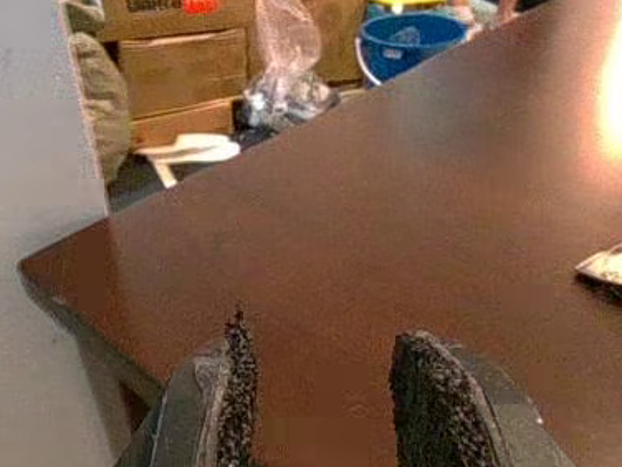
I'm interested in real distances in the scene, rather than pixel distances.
Calculate the distance from point column 467, row 399 to point column 416, row 337. Reply in plain English.
Answer: Around 0.022 metres.
Quick check: how far is point column 468, row 462 from point column 598, row 280? Reply in plain English.
Answer: Looks like 0.261 metres.
Please report the distance between the lens and point column 609, row 308. Reply in plain English.
Answer: I'd say 0.295 metres.
Need depth of point column 475, row 40 from the camera. Reply in plain English.
Answer: The camera is 0.614 metres from point column 475, row 40.
